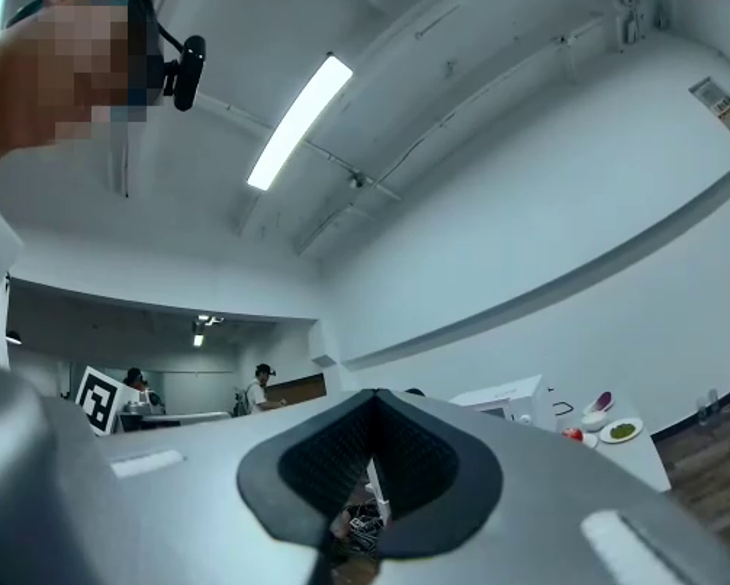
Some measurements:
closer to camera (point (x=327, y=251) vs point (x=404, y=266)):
point (x=404, y=266)
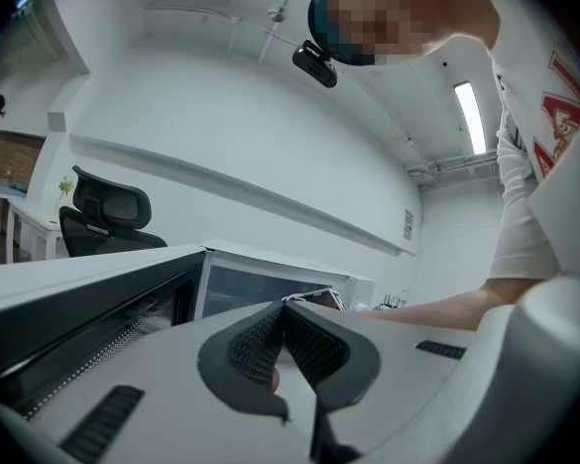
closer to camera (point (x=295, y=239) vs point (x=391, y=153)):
point (x=295, y=239)
